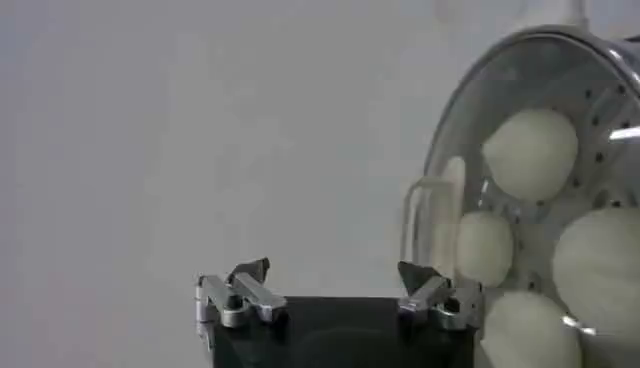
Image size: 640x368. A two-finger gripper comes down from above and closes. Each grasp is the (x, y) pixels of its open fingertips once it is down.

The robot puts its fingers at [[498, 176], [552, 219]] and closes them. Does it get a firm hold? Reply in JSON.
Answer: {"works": false, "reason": "slips"}

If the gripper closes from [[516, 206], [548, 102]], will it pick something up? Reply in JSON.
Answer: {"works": true}

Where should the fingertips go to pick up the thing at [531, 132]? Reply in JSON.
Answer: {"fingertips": [[513, 203], [545, 101]]}

